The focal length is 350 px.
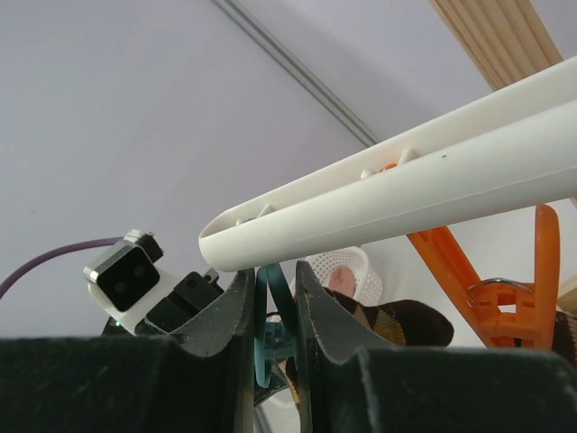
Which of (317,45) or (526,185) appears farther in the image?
(317,45)

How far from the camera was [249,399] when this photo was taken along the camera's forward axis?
0.286 feet

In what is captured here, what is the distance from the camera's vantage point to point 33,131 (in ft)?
2.181

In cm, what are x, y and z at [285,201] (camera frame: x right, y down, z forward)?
(-0.1, -0.6, 12.3)

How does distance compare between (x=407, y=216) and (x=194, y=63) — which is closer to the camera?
(x=407, y=216)

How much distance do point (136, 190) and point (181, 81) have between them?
249 millimetres

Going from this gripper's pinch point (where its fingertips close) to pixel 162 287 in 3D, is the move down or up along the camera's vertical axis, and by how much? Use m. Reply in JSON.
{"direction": "down", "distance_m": 0.034}

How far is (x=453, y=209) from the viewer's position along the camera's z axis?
0.079m

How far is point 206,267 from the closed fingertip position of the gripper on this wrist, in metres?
0.722

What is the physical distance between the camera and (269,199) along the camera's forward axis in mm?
127

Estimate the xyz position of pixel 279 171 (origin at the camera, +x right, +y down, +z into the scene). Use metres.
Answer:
(-0.020, -0.114, 0.851)

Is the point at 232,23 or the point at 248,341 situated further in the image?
the point at 232,23

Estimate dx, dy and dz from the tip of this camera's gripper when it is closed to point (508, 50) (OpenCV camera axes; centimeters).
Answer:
(17.2, -15.0, 11.9)

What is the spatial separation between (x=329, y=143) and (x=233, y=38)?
1.061 feet

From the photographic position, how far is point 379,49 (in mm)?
567

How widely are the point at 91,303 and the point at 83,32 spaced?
1.812ft

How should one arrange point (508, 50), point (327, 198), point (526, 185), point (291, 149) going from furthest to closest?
point (291, 149) > point (508, 50) > point (327, 198) > point (526, 185)

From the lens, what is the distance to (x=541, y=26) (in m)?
0.262

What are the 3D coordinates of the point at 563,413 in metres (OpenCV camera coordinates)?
(0.023, 0.017, 0.030)

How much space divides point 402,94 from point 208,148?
0.416m

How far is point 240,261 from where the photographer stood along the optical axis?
0.119 m

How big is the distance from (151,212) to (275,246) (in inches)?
28.64

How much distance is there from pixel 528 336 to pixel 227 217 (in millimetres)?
119

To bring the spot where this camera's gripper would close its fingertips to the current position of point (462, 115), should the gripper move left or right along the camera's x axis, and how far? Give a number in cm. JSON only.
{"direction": "right", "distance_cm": 4.9}

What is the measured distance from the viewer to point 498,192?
2.90 inches

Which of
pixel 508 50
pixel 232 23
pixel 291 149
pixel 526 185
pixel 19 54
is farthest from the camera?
pixel 291 149

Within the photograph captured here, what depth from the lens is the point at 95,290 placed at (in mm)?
259
